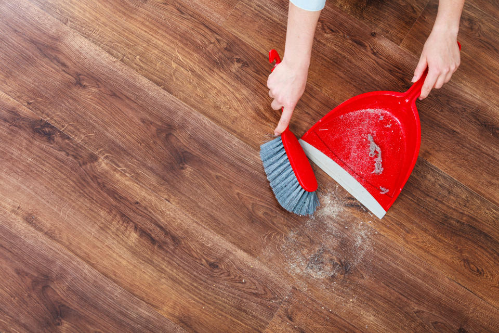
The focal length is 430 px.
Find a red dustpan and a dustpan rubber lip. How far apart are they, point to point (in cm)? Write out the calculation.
Red dustpan: pixel (369, 145), depth ~ 73.0 cm
Dustpan rubber lip: pixel (343, 178), depth ~ 73.0 cm
Difference in the image plane ~ 7.3 cm
Depth difference = 73.0 - 73.0 = 0.0 cm
Total distance = sqrt(difference in the image plane**2 + depth difference**2) = sqrt(7.3**2 + 0.0**2) = 7.3 cm
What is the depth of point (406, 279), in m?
0.73
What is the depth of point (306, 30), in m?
0.59
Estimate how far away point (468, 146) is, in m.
0.77
